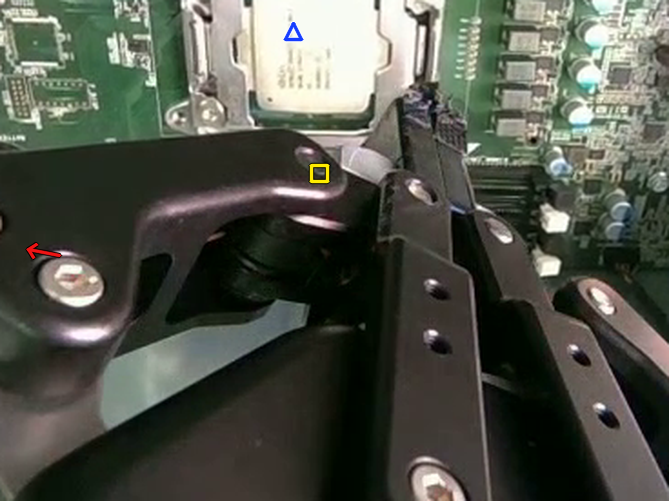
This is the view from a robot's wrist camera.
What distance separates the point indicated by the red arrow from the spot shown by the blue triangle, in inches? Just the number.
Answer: 6.6
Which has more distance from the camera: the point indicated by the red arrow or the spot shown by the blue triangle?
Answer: spot shown by the blue triangle
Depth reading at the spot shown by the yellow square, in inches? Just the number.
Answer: 4.5
